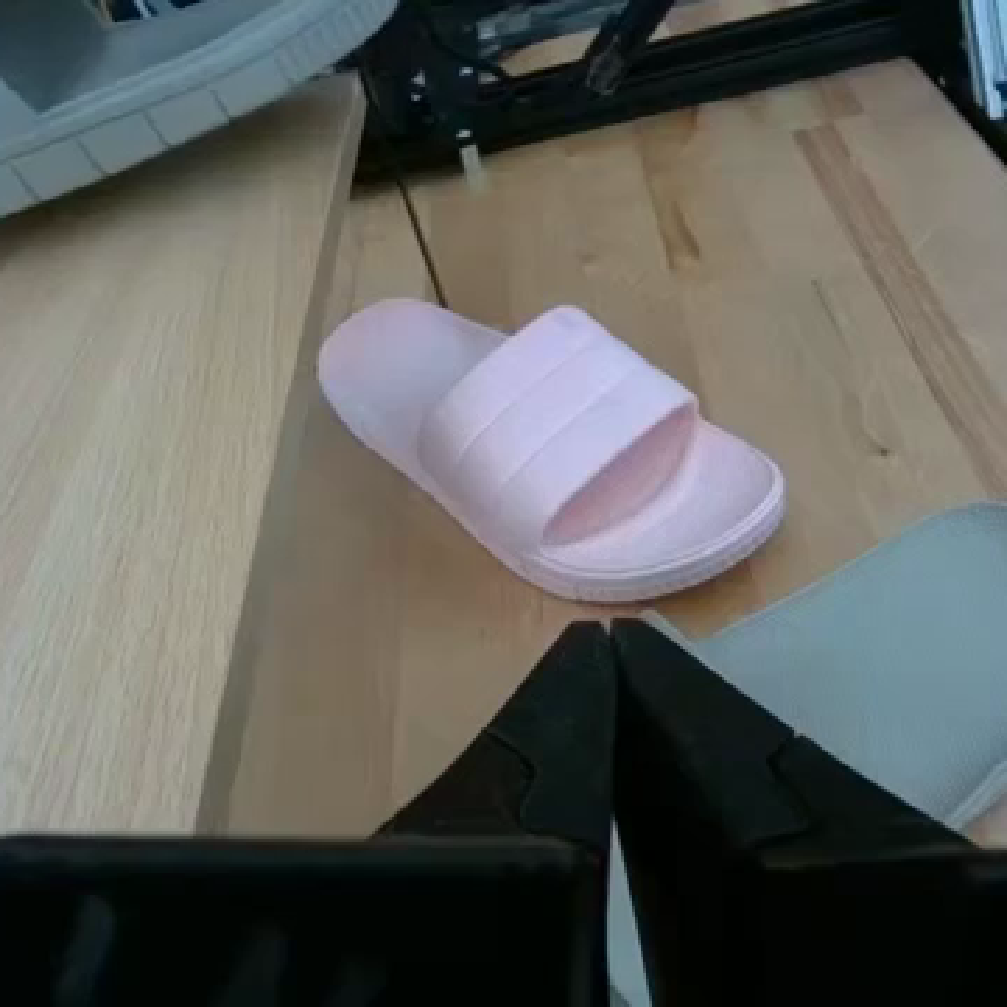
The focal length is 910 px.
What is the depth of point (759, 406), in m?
0.41
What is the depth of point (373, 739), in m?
0.34
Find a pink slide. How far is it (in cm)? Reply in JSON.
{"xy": [613, 493], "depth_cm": 35.6}
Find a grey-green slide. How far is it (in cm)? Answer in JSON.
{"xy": [941, 655], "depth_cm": 28.7}
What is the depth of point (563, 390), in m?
0.36
